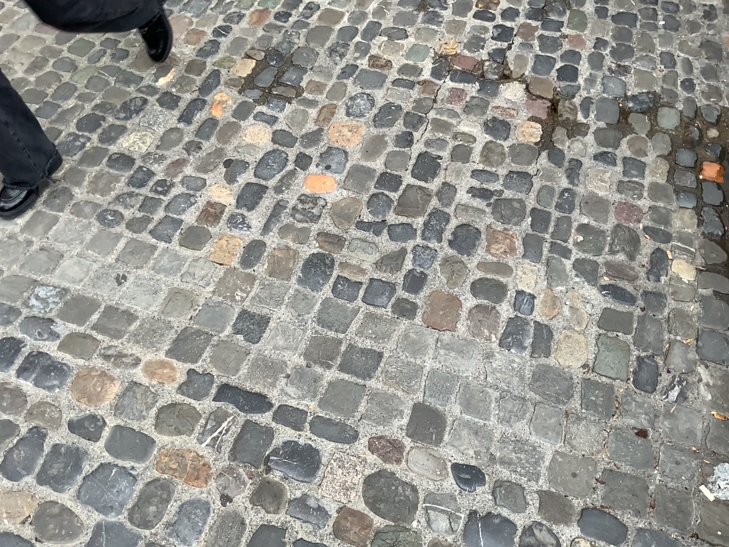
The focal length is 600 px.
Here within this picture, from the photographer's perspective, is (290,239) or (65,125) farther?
(65,125)

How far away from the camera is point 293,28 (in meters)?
2.39

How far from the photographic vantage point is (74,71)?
7.32ft

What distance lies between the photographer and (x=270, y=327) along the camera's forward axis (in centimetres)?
162

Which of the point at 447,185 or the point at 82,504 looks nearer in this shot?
the point at 82,504

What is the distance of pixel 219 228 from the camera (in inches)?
71.3

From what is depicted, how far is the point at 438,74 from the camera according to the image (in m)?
2.24

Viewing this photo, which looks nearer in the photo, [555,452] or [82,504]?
[82,504]

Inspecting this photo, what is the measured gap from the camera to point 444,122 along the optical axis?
2084 millimetres

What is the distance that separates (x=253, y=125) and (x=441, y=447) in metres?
1.25

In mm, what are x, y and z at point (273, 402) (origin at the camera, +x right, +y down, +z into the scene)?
(-209, 314, 1488)

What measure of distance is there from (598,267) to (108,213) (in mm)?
1463

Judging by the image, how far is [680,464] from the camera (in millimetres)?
1427

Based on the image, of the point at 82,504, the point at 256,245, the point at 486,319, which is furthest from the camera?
the point at 256,245

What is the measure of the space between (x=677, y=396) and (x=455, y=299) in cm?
61

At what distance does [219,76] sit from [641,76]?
1.56 m

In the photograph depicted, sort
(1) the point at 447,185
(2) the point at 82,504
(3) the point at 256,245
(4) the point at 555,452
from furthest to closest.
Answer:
(1) the point at 447,185
(3) the point at 256,245
(4) the point at 555,452
(2) the point at 82,504

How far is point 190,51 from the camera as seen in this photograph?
2309 millimetres

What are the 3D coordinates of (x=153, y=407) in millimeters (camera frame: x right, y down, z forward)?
(-496, 324, 1468)

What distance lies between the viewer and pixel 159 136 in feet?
6.67

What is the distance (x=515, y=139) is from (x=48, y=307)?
1.53 m

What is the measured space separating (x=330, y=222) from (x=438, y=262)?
1.14ft

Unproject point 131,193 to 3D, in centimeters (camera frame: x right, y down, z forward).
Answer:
(-71, -25, 189)
